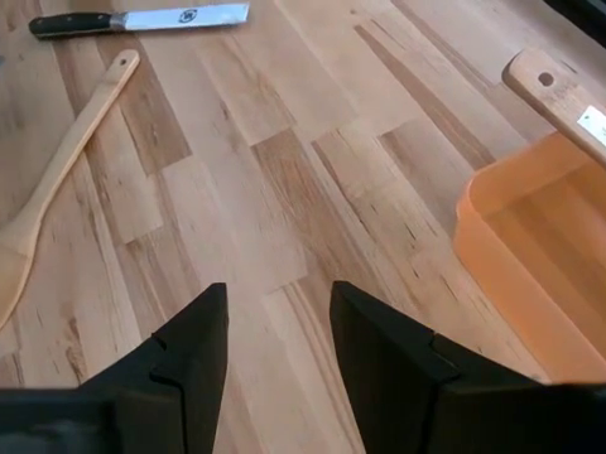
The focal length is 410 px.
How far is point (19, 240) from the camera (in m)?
0.337
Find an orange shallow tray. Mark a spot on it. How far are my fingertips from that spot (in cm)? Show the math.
Where the fingertips would meet: at (287, 295), depth ≈ 10.9 cm
Orange shallow tray: at (548, 235), depth ≈ 26.4 cm
Ahead = object depth - fingertip depth = 26.4 - 10.9 = 15.5 cm
Right of the fingertips ≈ 18.5 cm
Down from the fingertips ≈ -1.2 cm
Straight-line distance = sqrt(ahead^2 + right^2 + down^2) = sqrt(15.5^2 + 18.5^2 + (-1.2)^2) = 24.2 cm
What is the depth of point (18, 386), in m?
0.293
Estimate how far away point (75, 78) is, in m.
0.411
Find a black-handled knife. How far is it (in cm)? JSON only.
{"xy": [75, 24], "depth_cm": 42.6}
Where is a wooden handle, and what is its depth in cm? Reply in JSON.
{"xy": [537, 76], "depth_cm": 21.5}
